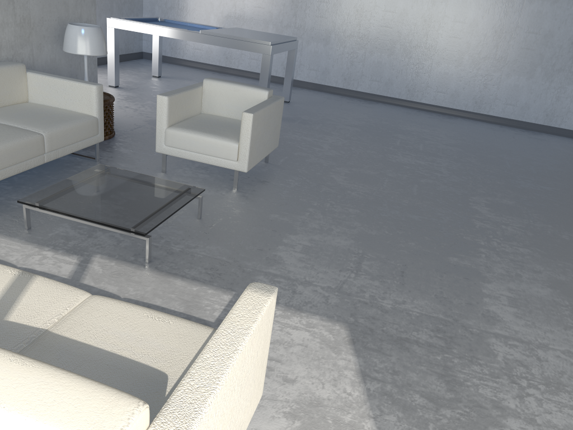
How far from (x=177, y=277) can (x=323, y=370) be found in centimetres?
92

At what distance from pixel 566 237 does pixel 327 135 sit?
2.66 meters

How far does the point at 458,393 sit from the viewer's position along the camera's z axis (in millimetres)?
2038

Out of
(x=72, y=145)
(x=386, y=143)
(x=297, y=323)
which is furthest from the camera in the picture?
(x=386, y=143)

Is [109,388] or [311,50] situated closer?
[109,388]

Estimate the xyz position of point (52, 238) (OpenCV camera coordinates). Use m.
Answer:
(-1.29, 0.13, 2.73)

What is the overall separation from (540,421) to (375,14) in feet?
21.6

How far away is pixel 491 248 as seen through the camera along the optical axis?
3368 millimetres

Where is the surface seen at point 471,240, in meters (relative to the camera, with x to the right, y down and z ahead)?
(1.29, 0.18, 3.45)

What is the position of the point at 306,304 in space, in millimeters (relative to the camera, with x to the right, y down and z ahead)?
(102, 446, 2481)

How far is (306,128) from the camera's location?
5.69m

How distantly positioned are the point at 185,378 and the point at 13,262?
1774 millimetres

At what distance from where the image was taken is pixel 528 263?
10.6 ft

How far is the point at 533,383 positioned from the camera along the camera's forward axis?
2158mm

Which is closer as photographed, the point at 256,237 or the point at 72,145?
the point at 256,237

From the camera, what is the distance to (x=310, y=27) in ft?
25.1

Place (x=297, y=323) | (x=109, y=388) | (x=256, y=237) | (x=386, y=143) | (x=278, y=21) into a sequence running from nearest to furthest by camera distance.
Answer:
(x=109, y=388)
(x=297, y=323)
(x=256, y=237)
(x=386, y=143)
(x=278, y=21)

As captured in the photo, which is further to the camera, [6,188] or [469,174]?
[469,174]

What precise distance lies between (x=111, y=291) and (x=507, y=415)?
1807 mm

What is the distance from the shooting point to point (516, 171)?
522cm

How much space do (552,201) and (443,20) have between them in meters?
3.75

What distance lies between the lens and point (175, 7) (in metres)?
8.12

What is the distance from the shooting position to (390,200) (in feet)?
12.9
